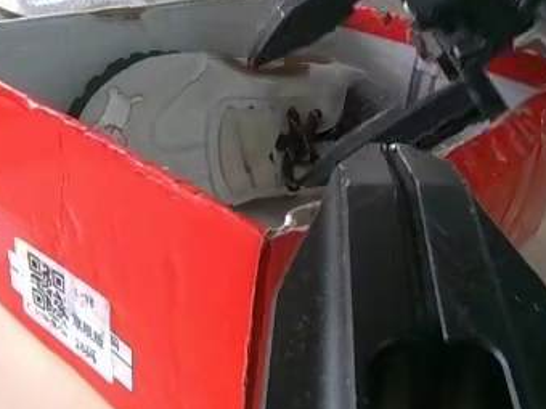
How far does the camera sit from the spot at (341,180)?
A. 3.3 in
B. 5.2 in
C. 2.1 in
A. 3.3 in
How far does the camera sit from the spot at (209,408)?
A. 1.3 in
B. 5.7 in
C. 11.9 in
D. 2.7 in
B. 5.7 in
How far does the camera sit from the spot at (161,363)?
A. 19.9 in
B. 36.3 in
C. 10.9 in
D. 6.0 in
D. 6.0 in
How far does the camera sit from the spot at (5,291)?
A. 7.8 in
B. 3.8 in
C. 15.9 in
A. 7.8 in
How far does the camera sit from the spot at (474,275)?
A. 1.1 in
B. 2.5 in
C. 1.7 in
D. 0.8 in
B. 2.5 in
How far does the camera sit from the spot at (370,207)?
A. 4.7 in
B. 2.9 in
B. 2.9 in
